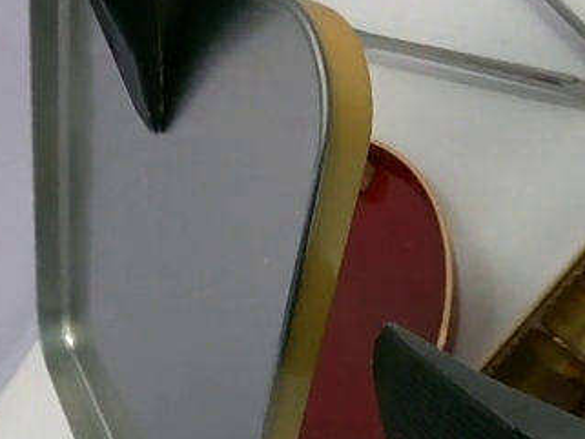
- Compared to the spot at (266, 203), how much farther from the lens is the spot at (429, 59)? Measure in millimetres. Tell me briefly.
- My estimate is 403 mm.
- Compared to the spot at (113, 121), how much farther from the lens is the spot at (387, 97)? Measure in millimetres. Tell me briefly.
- My estimate is 330 mm.
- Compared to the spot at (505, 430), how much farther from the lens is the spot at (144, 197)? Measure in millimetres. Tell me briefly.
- My estimate is 116 mm.
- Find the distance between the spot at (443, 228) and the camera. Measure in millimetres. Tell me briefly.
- It's roughly 431 mm from the lens.
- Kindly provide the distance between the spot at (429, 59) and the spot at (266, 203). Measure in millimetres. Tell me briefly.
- Just about 431 mm.
